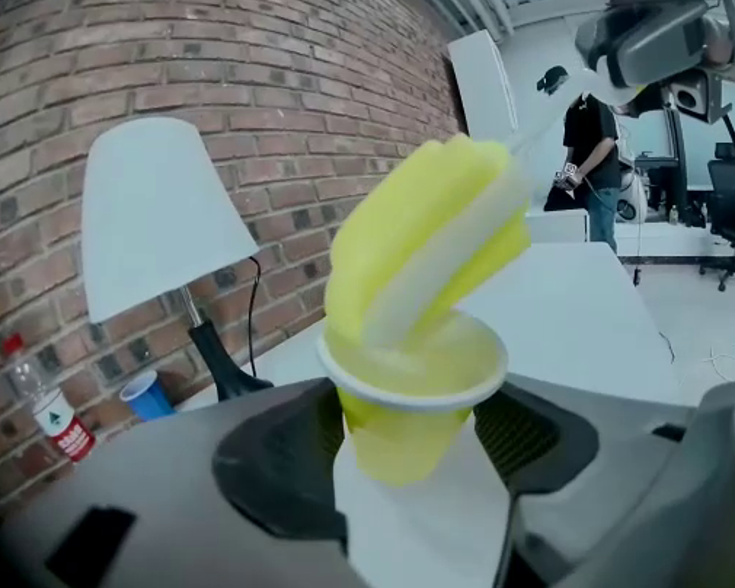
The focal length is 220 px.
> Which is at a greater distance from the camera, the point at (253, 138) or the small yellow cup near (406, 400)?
The point at (253, 138).
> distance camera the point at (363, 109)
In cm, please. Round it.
Around 55 centimetres.
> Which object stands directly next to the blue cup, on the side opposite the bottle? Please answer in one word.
Lamp
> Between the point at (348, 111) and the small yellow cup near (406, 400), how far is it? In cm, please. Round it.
Around 72 centimetres.
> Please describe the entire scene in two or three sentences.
A gripper holds a yellow cup with a white rim, while a yellow sponge-like brush with a pale handle is positioned at the cup's opening. To the left, a table lamp with a white shade, a blue cup and a bottle with a red cap stand near a brick wall. In the background, a person in a black shirt and a dark cap stands in a bright room beyond white tables.
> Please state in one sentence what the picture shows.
The picture shows a robotic or hand-held gripper holding a yellow cup as a yellow sponge-like brush meets its opening, in a room with a brick wall.
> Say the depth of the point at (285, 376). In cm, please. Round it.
Around 35 centimetres.
